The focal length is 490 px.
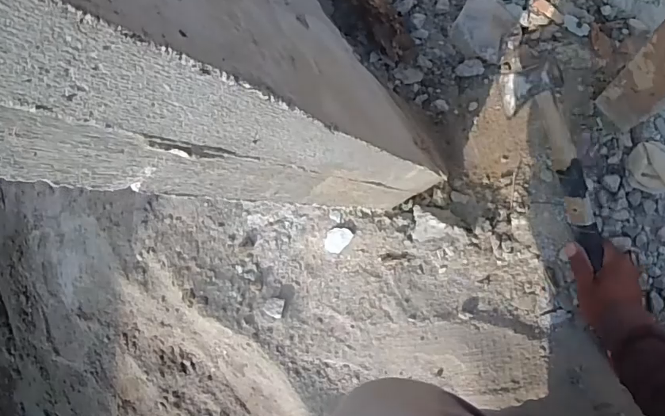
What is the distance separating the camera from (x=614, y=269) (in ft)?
1.571

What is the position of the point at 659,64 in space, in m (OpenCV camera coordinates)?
(0.268, -0.123, 0.329)

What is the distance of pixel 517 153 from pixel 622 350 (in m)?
0.297

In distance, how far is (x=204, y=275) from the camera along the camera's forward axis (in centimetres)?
70.6

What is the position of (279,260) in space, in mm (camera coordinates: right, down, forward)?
(-77, 74, 691)

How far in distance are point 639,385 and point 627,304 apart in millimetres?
93

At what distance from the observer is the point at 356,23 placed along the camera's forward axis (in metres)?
0.698

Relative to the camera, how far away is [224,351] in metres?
0.735

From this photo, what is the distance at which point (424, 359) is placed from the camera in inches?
24.41

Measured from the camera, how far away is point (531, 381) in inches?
22.83

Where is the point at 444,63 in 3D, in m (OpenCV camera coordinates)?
(0.150, -0.201, 0.646)

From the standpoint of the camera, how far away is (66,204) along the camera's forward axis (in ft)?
2.720

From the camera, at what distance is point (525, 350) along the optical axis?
0.589 meters

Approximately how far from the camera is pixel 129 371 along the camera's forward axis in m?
0.824

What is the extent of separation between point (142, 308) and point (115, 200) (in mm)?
180

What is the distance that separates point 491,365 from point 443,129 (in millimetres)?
325
